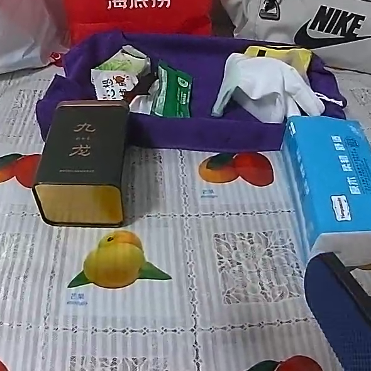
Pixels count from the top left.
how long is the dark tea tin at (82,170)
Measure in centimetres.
13.1
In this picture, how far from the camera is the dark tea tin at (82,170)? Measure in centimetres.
33.3
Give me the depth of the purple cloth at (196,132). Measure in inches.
16.7
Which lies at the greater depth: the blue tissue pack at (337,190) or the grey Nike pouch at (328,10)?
grey Nike pouch
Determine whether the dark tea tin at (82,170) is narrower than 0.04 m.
Nope
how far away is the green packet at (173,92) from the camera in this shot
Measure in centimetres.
49.2
